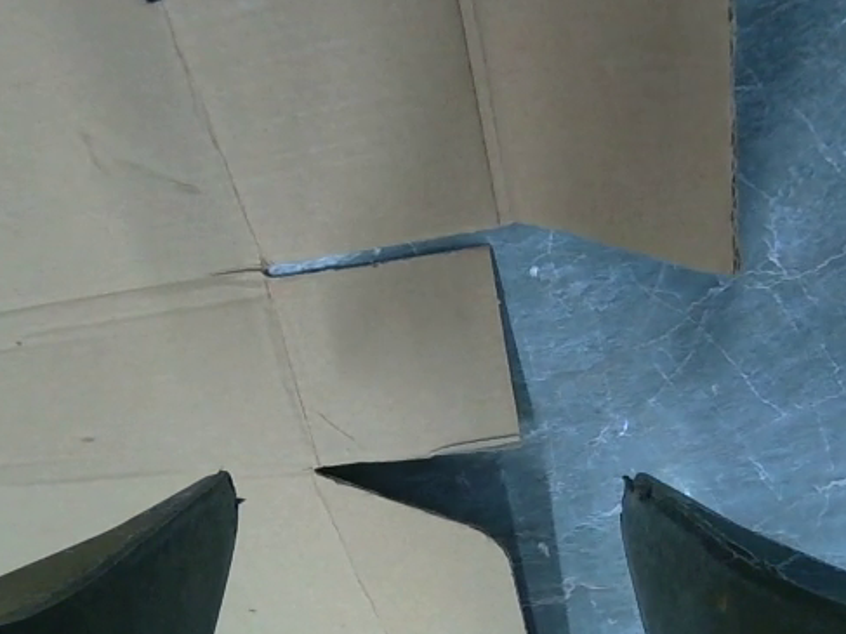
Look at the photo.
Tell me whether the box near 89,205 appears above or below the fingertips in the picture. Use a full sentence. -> The box near 89,205 appears above the fingertips in the picture.
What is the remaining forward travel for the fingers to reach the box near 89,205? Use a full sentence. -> For the fingertips to be even with the box near 89,205, the arm must advance 6.7 centimetres.
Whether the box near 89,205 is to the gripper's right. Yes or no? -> no
